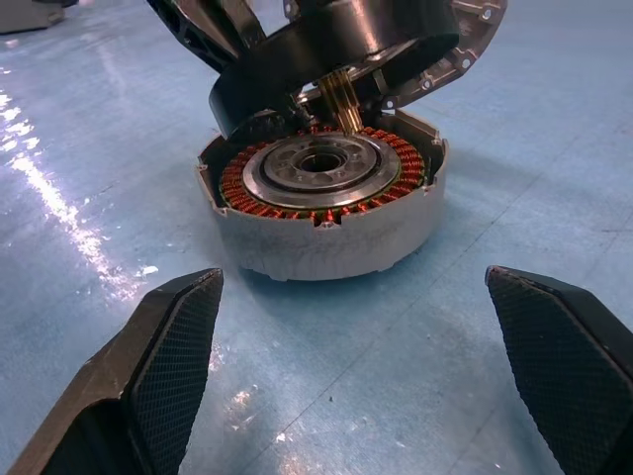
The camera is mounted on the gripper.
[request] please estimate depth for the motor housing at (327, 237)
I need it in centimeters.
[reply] 11.7 cm.
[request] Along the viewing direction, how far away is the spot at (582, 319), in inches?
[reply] 2.7 in.
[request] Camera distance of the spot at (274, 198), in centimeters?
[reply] 13.5 cm.
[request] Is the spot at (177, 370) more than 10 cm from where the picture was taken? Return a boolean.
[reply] False
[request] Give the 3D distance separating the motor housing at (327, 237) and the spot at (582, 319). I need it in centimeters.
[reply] 6.7 cm.
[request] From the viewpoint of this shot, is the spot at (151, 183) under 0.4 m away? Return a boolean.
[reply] True
